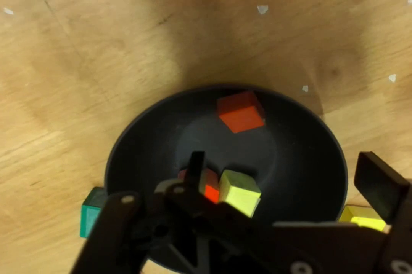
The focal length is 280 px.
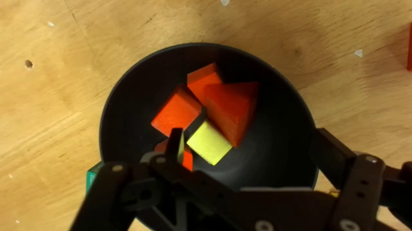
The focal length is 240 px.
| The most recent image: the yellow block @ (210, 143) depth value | 213 mm. |
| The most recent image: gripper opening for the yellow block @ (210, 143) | 36 mm. |
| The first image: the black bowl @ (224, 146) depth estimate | 252 mm. |
